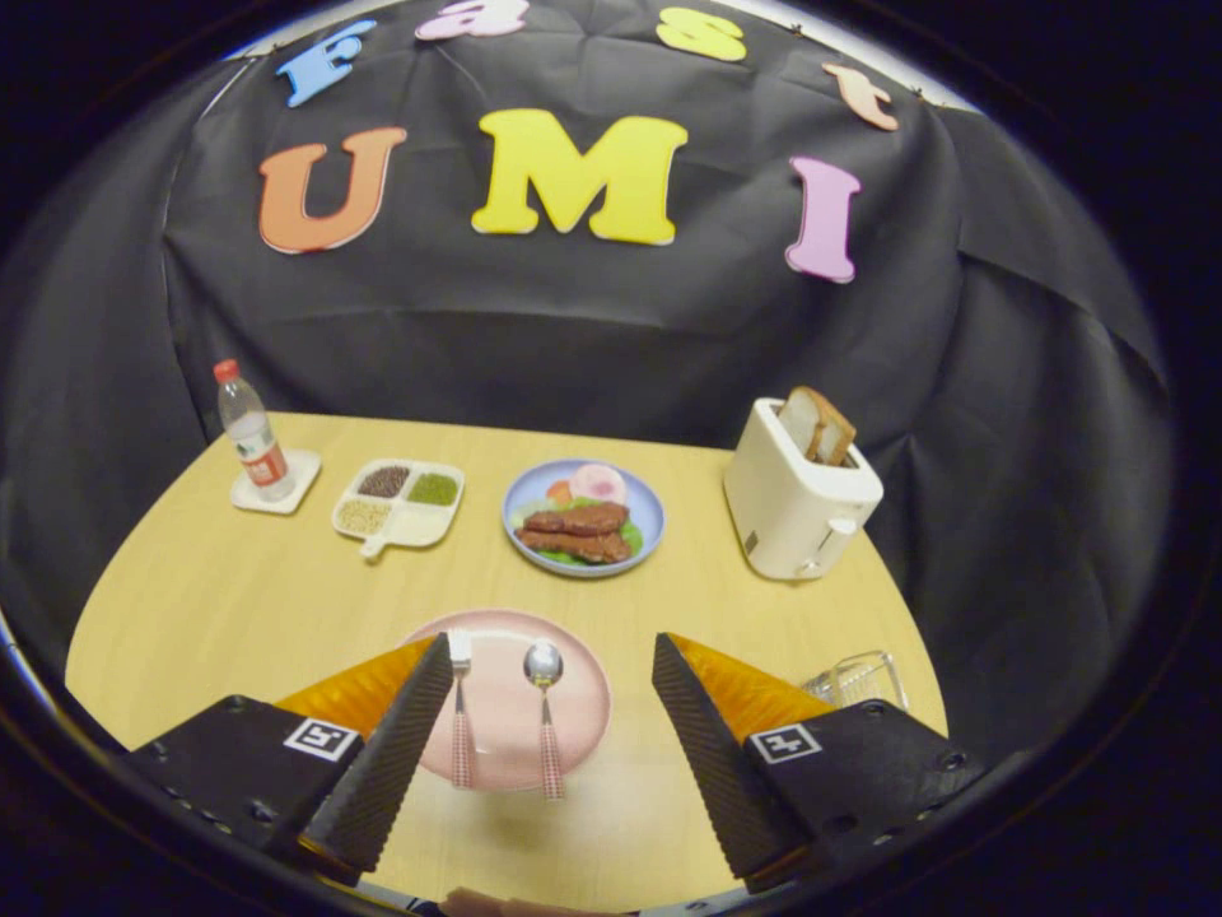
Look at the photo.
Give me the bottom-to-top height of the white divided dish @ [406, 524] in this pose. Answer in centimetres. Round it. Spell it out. two centimetres
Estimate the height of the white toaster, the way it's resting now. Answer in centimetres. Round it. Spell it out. eighteen centimetres
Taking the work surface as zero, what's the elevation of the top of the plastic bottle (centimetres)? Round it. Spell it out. twenty-three centimetres
